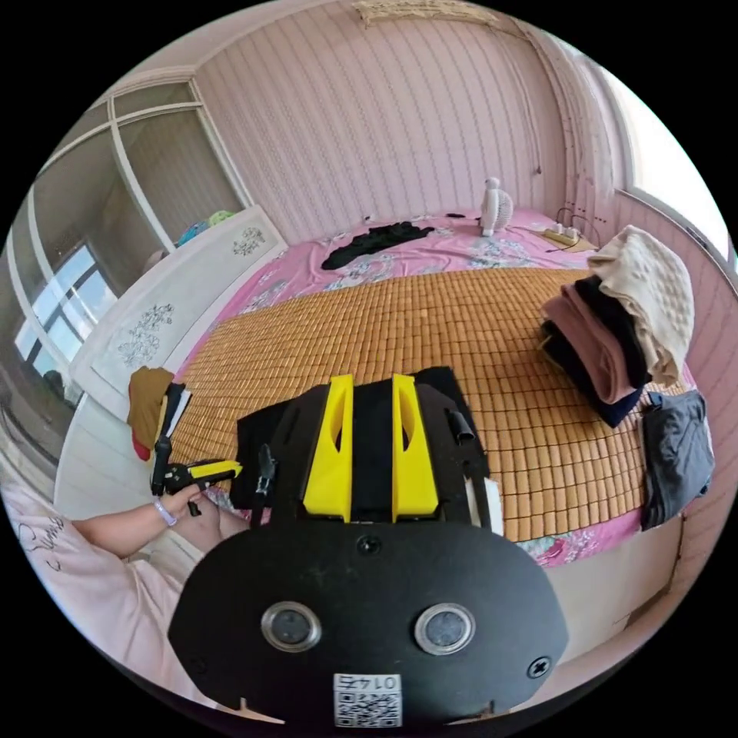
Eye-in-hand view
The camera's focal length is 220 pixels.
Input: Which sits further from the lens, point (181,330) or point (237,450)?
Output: My answer is point (181,330).
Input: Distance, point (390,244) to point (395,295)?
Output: Around 56.0 cm, point to point.
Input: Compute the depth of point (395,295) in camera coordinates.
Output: Looks like 77.8 cm.
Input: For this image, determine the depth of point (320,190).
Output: Somewhere near 138.2 cm.
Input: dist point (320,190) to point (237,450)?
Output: ~195.8 cm
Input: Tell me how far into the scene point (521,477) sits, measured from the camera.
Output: Point (521,477) sits about 31.8 cm away.
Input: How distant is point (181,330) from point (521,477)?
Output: approx 163.8 cm
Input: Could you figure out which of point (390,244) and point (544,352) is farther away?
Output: Point (390,244) is farther.
